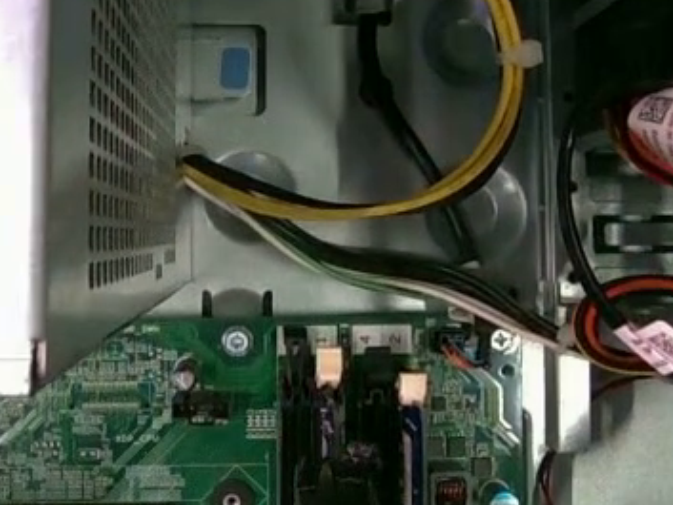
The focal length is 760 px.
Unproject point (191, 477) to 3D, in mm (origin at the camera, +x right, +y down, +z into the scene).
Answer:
(-39, 61, 207)

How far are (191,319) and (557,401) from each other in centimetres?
10.6

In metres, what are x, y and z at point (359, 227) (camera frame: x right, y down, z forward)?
(0.006, -0.007, 0.219)

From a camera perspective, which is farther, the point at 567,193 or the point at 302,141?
the point at 302,141

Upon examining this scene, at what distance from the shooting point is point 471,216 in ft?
0.735

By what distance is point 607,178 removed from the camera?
0.223 meters

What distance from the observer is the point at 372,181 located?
221 millimetres

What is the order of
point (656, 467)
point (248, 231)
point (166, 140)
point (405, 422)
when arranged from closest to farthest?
point (166, 140) → point (405, 422) → point (248, 231) → point (656, 467)

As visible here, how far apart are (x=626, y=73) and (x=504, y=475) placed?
112mm

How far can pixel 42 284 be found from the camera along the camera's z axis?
0.065m

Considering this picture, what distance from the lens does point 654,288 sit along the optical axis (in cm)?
17.4

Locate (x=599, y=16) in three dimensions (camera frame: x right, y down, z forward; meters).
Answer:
(0.070, -0.063, 0.202)

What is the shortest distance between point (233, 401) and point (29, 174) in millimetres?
151

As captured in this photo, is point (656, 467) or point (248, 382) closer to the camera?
point (248, 382)

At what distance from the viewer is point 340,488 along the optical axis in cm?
13.9

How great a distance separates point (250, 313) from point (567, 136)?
0.097m

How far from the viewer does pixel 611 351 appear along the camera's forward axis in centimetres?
19.6

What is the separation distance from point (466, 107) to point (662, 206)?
6.3 cm

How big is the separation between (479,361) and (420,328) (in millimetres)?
18

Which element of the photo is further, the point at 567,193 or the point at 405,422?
the point at 405,422

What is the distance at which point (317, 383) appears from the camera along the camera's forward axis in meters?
0.200

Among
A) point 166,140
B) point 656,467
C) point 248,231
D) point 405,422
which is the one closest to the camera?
point 166,140

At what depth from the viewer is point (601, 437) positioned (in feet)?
0.774
